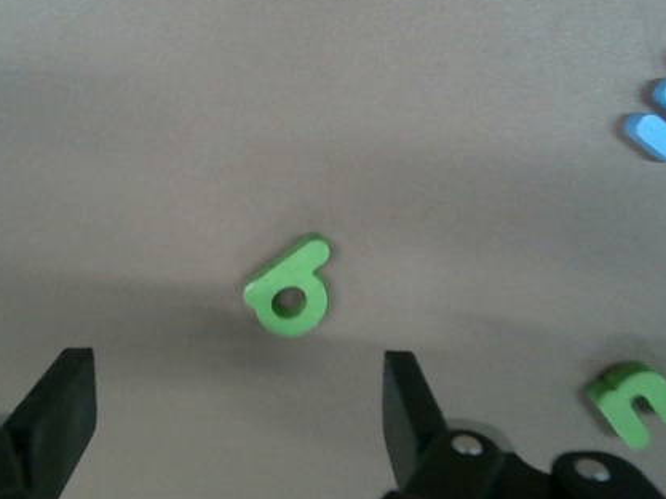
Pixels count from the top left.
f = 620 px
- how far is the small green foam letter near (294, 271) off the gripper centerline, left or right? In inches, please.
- right 0.6 inches
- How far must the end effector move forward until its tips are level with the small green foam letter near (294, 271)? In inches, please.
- 1.4 inches
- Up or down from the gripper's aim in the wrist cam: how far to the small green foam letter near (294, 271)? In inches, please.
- up 1.0 inches
